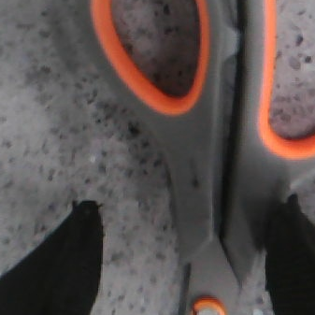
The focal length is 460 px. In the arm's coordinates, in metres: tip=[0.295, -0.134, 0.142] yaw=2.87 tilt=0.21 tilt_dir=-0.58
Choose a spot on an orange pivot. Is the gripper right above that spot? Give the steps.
Orange pivot: at (207, 314)
Going straight down, the gripper lands at: (195, 208)
Error right in the image ≈ 0.005 m
Error up in the image ≈ -0.033 m
Image right, in the arm's axes = (cos(yaw), sin(yaw)) = (cos(2.87), sin(2.87)) = (-0.963, 0.268)
Image up, in the arm's axes = (-sin(yaw), cos(yaw)) = (-0.268, -0.963)
Move = error right * image right + error up * image up = 0.005 * (-0.963, 0.268) + (-0.033) * (-0.268, -0.963) = (0.004, 0.033) m
New position = tip + move = (0.295, -0.134) + (0.004, 0.033) = (0.299, -0.101) m
Length of the move = sqrt(0.004^2 + 0.033^2) = 0.033 m
Lined up (within 0.02 m)? 0.033 >= 0.02, so no
